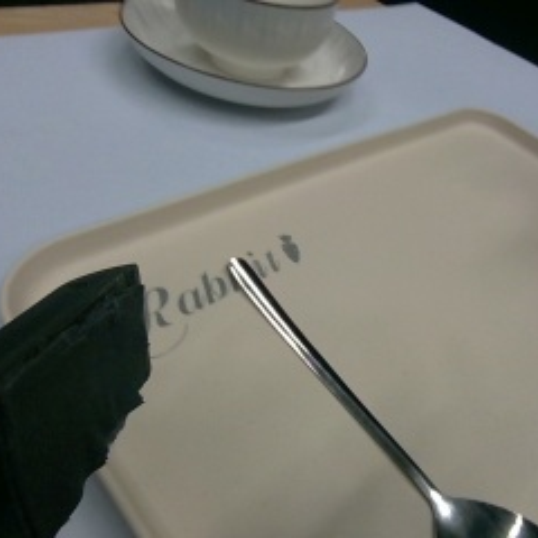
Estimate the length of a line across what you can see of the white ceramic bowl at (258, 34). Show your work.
Actual size ≈ 8.5 cm
Opposite edges: (196, 40), (321, 40)
Apparent size = 321 − 196 = 125 px
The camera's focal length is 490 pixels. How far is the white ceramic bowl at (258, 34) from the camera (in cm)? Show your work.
Depth = focal length × actual size / apparent size = 490 × 8.5 / 125 = 33.3 cm
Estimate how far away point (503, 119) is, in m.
0.401
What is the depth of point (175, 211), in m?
0.237
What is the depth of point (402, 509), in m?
0.168
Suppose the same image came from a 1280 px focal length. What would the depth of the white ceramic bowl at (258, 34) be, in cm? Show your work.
Depth = focal length × actual size / apparent size = 1280 × 8.5 / 125 = 87.0 cm
